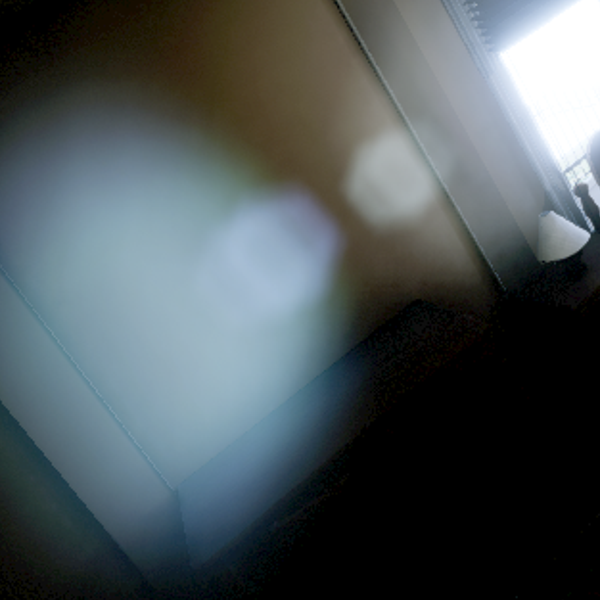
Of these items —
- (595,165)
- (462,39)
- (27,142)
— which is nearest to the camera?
(27,142)

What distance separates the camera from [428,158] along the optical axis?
2.99 meters

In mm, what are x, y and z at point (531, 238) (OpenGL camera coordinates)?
(1268, 347, -3248)

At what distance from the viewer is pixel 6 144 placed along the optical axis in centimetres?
251

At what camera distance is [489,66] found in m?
3.01

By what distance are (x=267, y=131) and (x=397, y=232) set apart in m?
0.82

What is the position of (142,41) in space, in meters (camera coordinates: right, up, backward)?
(-0.68, 1.13, -2.57)

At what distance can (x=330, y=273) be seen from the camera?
9.75 ft

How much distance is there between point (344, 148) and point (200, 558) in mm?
1802

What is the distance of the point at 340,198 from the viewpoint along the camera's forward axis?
2.92m

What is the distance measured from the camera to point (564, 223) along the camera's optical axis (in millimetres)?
2826

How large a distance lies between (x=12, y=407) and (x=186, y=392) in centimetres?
69

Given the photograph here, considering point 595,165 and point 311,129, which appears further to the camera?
point 595,165

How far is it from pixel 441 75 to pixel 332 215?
925 millimetres

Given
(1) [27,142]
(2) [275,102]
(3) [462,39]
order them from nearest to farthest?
(1) [27,142], (2) [275,102], (3) [462,39]

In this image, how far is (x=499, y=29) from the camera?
2745 mm

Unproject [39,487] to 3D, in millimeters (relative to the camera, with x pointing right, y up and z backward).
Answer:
(-1072, -750, -2783)

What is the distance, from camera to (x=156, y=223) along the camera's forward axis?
8.92 ft

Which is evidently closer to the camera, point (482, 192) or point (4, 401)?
point (4, 401)

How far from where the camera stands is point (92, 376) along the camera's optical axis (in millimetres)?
2761

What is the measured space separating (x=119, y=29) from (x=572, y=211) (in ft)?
8.14

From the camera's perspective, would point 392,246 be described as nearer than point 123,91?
No

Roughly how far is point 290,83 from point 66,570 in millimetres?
2329
